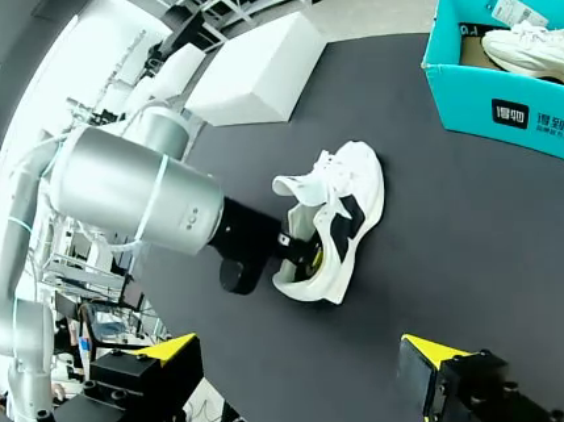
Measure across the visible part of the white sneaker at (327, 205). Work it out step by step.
Real size ≈ 24.4 cm
Endpoints: (327, 153), (329, 300)
Size in the image = √((329 − 327)² + (300 − 153)²) = 147 px
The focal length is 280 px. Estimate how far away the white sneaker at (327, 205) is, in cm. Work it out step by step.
Depth = focal length × real size ÷ size in the image = 280 × 24.4 ÷ 147 = 46.5 cm
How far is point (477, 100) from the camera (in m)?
0.298
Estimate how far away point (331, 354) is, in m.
0.437
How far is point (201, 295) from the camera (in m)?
0.685
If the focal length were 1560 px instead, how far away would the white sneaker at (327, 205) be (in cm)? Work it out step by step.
Depth = focal length × real size ÷ size in the image = 1560 × 24.4 ÷ 147 = 258.9 cm
